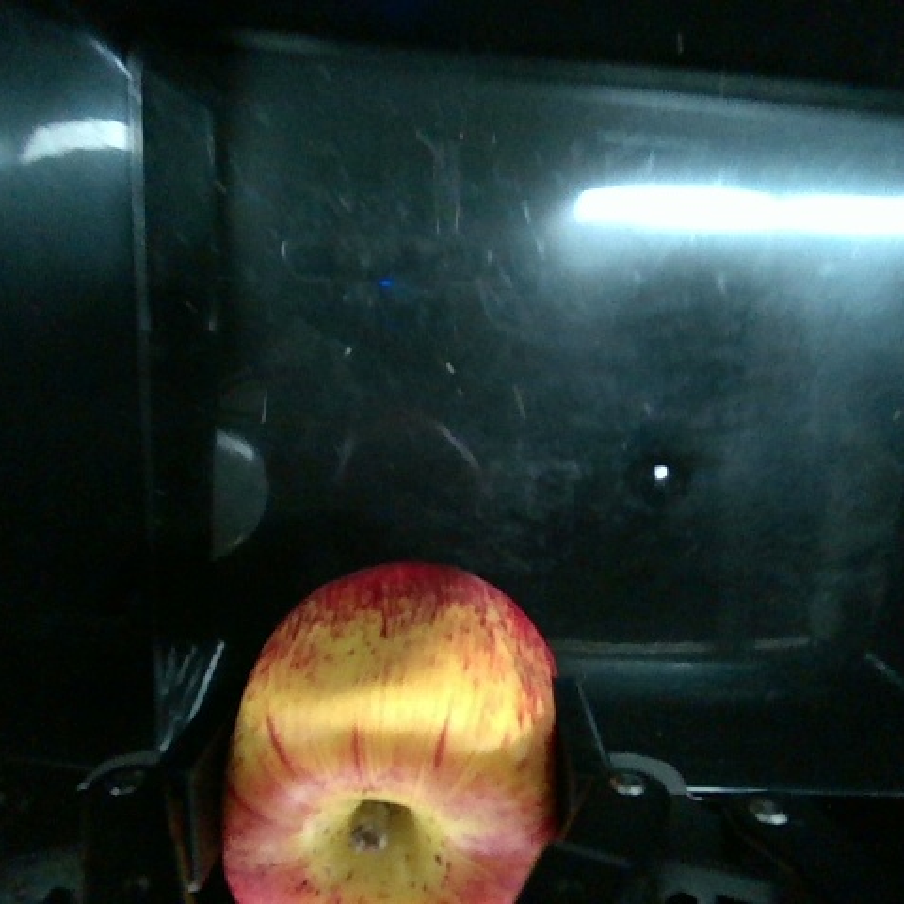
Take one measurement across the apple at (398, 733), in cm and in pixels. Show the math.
Real size: about 5.5 cm
Opposite edges: (234, 733), (554, 733)
Size in pixels = 554 - 234 = 320 px
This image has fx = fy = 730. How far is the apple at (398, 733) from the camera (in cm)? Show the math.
Depth = focal length * real size / size in pixels = 730 * 5.5 / 320 = 12.5 cm
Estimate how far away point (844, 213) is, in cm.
19.6
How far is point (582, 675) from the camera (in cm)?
23.3
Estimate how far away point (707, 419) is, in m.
0.211
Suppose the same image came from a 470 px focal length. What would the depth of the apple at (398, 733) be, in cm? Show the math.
Depth = focal length * real size / size in pixels = 470 * 5.5 / 320 = 8.1 cm
